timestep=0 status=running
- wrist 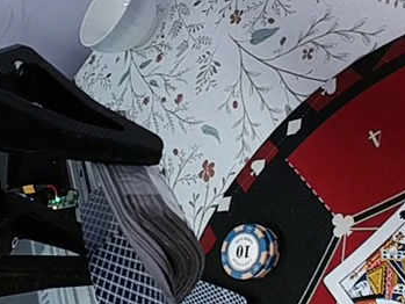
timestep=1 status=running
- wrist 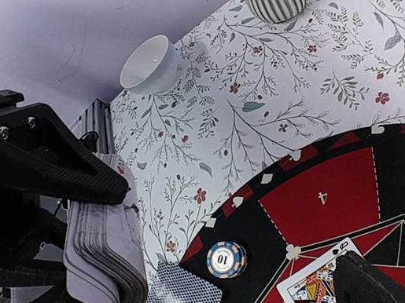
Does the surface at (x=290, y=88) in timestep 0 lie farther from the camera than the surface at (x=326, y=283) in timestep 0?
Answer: Yes
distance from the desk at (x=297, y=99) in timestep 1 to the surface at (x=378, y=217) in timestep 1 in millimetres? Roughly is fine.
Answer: The desk at (x=297, y=99) in timestep 1 and the surface at (x=378, y=217) in timestep 1 are 173 mm apart.
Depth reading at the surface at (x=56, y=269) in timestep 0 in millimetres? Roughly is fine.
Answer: From where the picture was taken, the surface at (x=56, y=269) in timestep 0 is about 142 mm away.
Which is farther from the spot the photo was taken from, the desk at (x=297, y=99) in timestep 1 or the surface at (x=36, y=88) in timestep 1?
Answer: Between the desk at (x=297, y=99) in timestep 1 and the surface at (x=36, y=88) in timestep 1, the one lying at greater depth is the surface at (x=36, y=88) in timestep 1.
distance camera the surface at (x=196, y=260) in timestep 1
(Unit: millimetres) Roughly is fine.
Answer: The distance between the camera and the surface at (x=196, y=260) in timestep 1 comes out to 299 mm.
